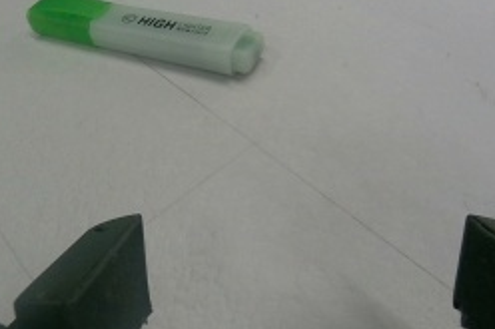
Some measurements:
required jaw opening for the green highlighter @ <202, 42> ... 0.9 in
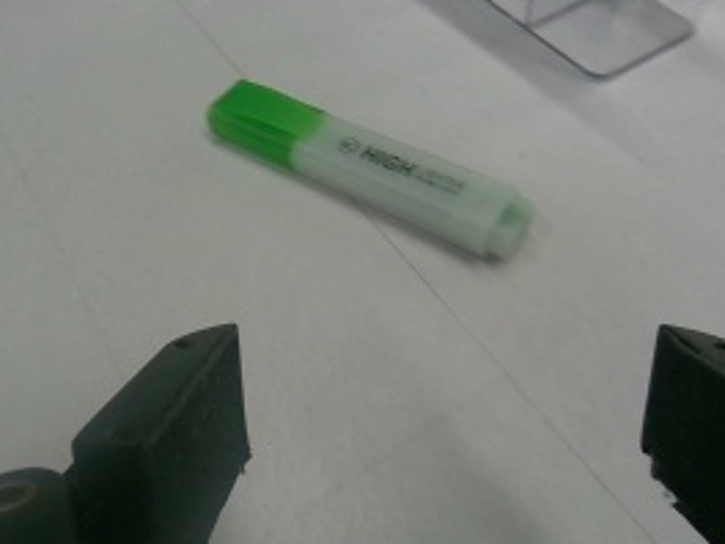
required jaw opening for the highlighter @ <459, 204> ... 1.0 in
